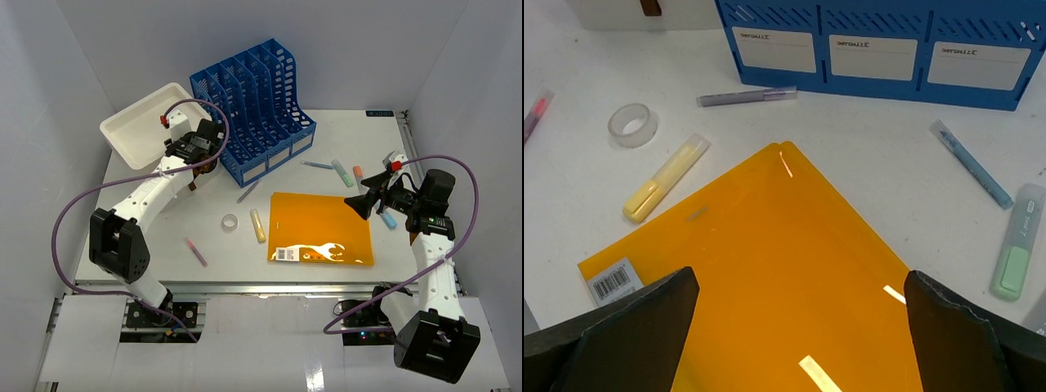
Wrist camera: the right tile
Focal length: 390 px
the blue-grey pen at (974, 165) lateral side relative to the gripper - right
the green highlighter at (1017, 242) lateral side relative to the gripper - right
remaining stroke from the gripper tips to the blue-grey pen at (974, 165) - 22.3 centimeters
